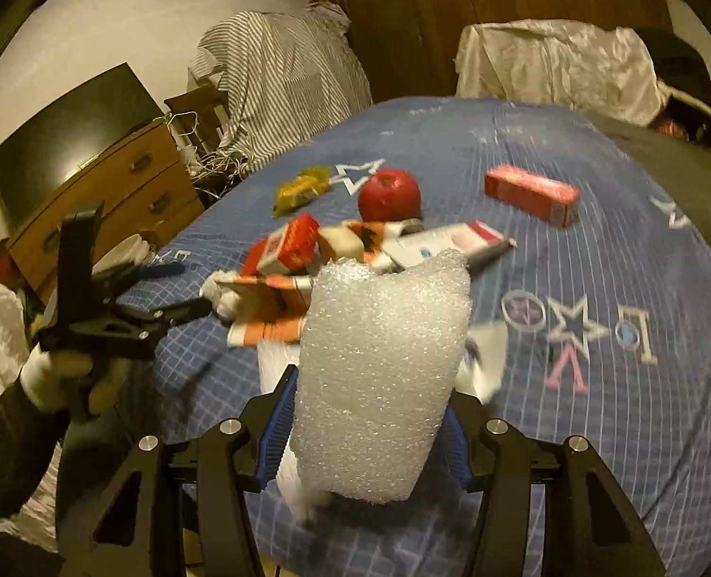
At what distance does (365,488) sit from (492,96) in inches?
59.78

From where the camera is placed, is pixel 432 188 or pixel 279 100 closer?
pixel 432 188

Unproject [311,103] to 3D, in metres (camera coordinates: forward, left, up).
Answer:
(1.354, 0.247, 1.010)

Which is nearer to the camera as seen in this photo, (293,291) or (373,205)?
(293,291)

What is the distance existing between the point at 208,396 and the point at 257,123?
136.5 cm

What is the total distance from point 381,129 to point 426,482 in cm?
77.4

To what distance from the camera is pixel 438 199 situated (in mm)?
369

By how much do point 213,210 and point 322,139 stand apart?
0.384 m

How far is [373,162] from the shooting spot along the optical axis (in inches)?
20.29

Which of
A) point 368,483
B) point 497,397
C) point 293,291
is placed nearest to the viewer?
point 368,483

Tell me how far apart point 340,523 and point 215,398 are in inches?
5.82

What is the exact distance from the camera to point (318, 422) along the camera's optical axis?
0.310ft

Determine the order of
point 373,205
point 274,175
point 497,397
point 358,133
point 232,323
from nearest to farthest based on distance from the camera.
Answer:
point 497,397
point 232,323
point 373,205
point 274,175
point 358,133

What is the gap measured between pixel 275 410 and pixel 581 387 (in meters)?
0.194

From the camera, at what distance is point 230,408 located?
0.208 metres

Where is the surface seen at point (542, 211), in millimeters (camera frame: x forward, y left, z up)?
(286, -219, 93)

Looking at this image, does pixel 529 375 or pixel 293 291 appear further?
pixel 293 291

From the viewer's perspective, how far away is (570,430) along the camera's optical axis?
0.131m

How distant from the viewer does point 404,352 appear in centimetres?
8.8

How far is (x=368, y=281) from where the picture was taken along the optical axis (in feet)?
0.325

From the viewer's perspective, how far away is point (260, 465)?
0.062 metres

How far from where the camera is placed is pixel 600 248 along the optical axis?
0.764 ft

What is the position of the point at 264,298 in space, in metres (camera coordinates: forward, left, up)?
(0.254, 0.081, -0.009)
